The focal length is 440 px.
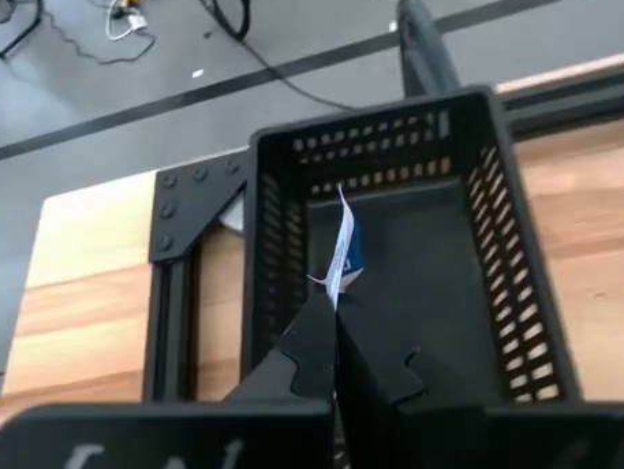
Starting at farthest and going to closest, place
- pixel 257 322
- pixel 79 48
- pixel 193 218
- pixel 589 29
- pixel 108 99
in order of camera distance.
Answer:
1. pixel 79 48
2. pixel 108 99
3. pixel 589 29
4. pixel 193 218
5. pixel 257 322

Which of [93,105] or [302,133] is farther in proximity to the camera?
[93,105]

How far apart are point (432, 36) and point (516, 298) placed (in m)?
0.14

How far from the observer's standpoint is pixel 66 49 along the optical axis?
6.423ft

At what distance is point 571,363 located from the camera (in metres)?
0.14

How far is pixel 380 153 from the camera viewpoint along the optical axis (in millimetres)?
220

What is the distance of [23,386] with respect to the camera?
0.814ft

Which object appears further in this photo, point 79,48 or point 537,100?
point 79,48

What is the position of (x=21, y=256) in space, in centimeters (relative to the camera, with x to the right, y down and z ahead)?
(-100.6, 7.5, 147.4)

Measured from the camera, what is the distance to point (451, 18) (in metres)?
1.41

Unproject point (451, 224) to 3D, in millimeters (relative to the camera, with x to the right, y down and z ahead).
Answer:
(68, -5, 221)

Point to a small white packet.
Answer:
(344, 248)

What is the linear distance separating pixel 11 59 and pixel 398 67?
6.122 feet

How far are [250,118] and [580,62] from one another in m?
0.96

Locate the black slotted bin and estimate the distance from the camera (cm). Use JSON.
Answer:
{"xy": [509, 265], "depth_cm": 17.5}

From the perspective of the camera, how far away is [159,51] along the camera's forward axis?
1.75 m

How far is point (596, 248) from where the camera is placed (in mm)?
202

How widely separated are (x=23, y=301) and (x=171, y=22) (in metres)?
1.84

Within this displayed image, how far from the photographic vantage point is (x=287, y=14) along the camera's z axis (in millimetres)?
1631
